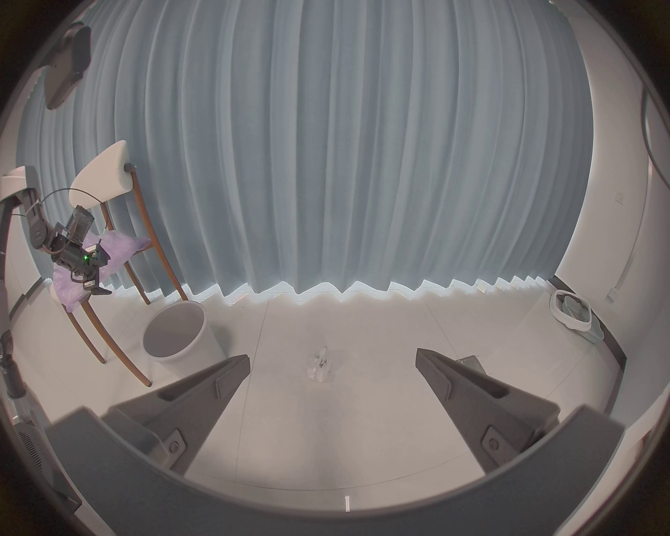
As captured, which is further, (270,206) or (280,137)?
(270,206)

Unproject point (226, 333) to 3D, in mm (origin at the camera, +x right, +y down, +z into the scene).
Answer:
(-464, 275, 678)

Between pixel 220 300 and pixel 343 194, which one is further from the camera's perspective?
pixel 220 300

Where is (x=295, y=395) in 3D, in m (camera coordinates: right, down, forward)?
(-0.124, 0.404, 0.495)

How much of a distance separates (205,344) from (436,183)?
98.9 cm

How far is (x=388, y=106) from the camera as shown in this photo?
48.3 centimetres

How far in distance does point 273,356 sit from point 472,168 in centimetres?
110.6

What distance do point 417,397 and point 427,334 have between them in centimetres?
28.5

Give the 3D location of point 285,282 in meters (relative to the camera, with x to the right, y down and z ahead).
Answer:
(-0.263, 0.073, 0.945)

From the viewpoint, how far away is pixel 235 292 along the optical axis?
0.900 metres

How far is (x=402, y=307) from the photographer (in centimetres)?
84.1

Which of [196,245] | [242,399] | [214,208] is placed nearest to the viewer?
[242,399]

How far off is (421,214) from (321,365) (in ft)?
2.310

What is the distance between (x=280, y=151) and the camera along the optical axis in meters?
0.555

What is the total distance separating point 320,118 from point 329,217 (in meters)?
0.385

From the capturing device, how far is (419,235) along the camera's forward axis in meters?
0.770

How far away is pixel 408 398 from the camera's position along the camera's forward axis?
0.482 metres

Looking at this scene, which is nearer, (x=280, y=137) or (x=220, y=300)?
(x=280, y=137)

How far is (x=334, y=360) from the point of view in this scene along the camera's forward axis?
2.003 feet

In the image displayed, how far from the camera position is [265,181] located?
2.101ft

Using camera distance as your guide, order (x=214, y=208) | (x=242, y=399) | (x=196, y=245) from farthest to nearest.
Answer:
(x=196, y=245), (x=214, y=208), (x=242, y=399)

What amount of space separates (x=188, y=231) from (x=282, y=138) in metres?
0.595

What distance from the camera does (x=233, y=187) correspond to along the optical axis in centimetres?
56.9
